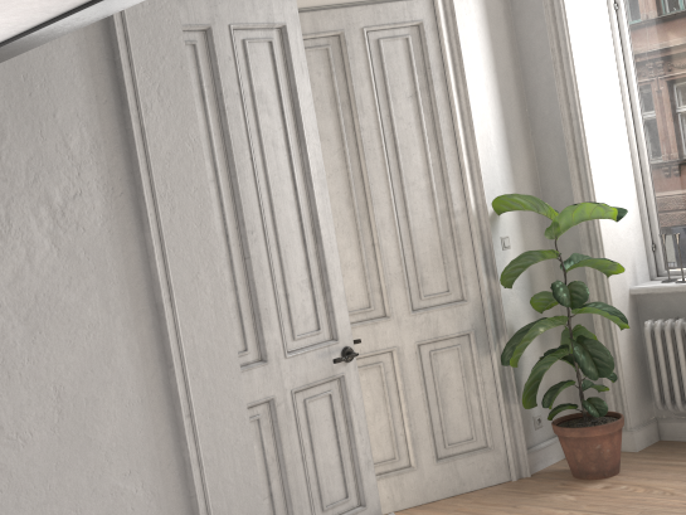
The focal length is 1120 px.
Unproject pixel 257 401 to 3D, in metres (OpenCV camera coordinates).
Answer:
(-0.40, 0.67, 5.23)

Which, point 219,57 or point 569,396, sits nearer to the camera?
point 219,57

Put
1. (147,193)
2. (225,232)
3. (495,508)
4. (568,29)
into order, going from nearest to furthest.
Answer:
(147,193) → (225,232) → (495,508) → (568,29)

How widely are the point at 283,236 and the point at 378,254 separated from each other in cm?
92

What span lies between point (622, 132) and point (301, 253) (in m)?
2.50

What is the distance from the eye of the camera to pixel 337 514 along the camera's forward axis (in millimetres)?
5567

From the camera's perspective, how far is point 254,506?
5138mm

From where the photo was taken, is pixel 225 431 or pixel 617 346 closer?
pixel 225 431

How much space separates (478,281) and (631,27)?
1.87 meters

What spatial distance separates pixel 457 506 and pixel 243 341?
1.75 metres

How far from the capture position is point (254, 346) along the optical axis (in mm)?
5268

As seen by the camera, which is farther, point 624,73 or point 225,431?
point 624,73

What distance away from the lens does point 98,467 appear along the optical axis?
4.55 m

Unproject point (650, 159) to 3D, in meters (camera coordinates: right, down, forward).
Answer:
(1.86, -0.60, 7.00)

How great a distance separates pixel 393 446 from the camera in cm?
628

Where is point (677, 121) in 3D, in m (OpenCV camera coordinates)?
(1.97, -0.81, 6.84)

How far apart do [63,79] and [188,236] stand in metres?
0.90

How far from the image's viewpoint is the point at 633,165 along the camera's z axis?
7.03m

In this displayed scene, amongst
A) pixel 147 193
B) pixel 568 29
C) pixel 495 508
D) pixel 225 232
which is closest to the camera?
pixel 147 193

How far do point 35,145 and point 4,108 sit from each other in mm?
196

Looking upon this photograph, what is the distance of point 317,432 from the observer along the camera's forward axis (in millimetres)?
5522

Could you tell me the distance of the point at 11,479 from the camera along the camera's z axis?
426cm

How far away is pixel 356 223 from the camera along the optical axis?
6.20m
